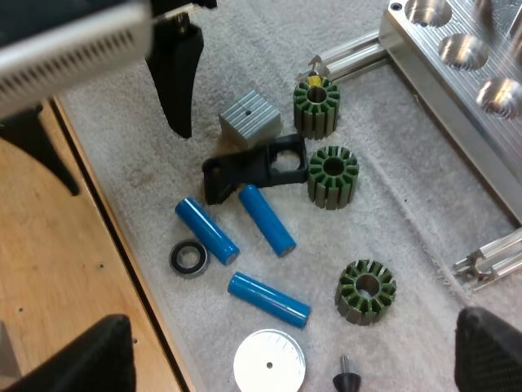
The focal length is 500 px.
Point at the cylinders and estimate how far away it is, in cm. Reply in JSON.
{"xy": [265, 220], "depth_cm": 39.5}
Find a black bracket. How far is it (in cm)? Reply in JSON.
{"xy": [253, 167], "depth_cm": 41.5}
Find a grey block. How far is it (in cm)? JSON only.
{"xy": [249, 118], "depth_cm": 42.2}
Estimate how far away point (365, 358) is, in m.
0.361
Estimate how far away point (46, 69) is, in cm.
17.7
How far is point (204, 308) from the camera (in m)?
0.382
